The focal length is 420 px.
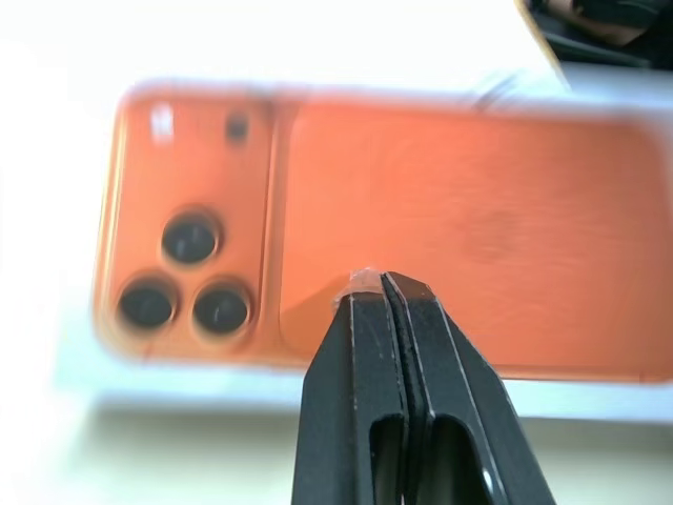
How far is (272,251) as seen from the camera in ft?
0.370

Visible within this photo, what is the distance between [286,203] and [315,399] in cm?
6.7

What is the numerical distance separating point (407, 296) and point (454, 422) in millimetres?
24

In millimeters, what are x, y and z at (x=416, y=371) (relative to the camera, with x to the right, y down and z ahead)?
(12, 18, 63)

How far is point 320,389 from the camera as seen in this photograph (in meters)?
0.060

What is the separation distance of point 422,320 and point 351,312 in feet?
0.039

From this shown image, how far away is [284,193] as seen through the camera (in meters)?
0.116

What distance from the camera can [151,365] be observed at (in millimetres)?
116

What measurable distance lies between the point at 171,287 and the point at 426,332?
7.5cm

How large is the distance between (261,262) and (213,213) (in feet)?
0.064

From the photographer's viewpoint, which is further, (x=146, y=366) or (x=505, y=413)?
(x=146, y=366)

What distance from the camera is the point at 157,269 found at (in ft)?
0.374

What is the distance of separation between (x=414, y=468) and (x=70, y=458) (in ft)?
0.390

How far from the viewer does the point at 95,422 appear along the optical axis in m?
0.125

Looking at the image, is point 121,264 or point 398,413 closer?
point 398,413

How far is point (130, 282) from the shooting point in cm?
11.4

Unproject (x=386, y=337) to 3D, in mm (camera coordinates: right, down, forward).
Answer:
(8, 14, 68)

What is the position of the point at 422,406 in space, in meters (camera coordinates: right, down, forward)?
(0.012, 0.022, 0.059)

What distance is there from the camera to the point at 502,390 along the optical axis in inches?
2.41

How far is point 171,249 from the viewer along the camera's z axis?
0.376 ft
